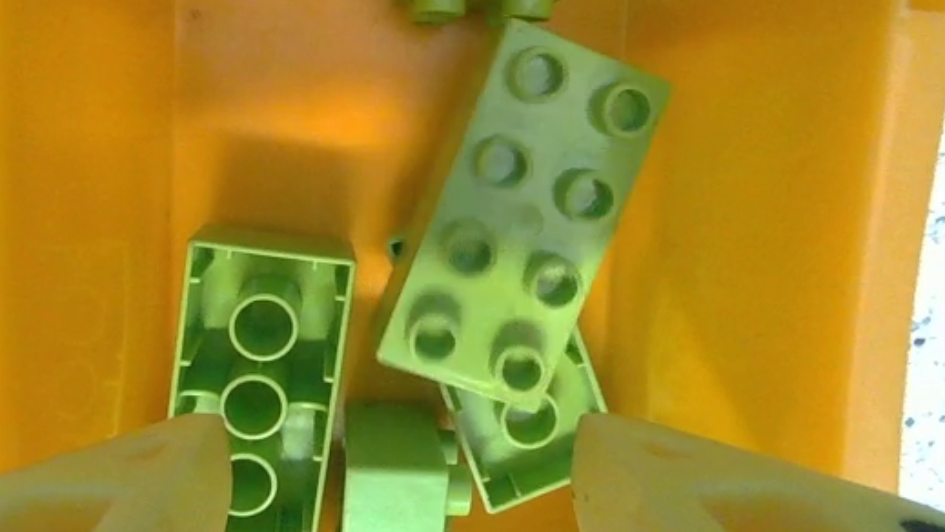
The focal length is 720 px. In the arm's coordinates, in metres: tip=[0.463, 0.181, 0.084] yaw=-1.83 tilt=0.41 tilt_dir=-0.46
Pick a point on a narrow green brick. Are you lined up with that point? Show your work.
Narrow green brick: at (397, 494)
Spot straight below the gripper: (383, 362)
Offset right in the image ≈ 0.002 m
Offset up in the image ≈ -0.024 m
Image right, in the arm's axes = (cos(yaw), sin(yaw)) = (cos(-1.83), sin(-1.83)) = (-0.256, -0.967)
Image up, in the arm's axes = (-sin(yaw), cos(yaw)) = (0.967, -0.256)
Move = offset right × image right + offset up × image up = 0.002 × (-0.256, -0.967) + (-0.024) × (0.967, -0.256) = (-0.024, 0.004) m
Target = tip + move = (0.463, 0.181) + (-0.024, 0.004) = (0.439, 0.185) m
Length of the move = √((-0.024)² + 0.004²) = 0.024 m
Lined up (within 0.02 m)? 0.024 ≥ 0.02, so no
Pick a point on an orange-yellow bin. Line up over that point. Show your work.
Orange-yellow bin: at (44, 106)
Spot straight below the gripper: (383, 362)
Offset right in the image ≈ -0.044 m
Offset up in the image ≈ 0.045 m
Image right, in the arm's axes = (cos(yaw), sin(yaw)) = (cos(-1.83), sin(-1.83)) = (-0.256, -0.967)
Image up, in the arm's axes = (-sin(yaw), cos(yaw)) = (0.967, -0.256)
Move = offset right × image right + offset up × image up = -0.044 × (-0.256, -0.967) + 0.045 × (0.967, -0.256) = (0.055, 0.031) m
Target = tip + move = (0.463, 0.181) + (0.055, 0.031) = (0.518, 0.212) m
Length of the move = √(0.055² + 0.031²) = 0.063 m
Lined up before moving (within 0.02 m)? 0.063 ≥ 0.02, so no
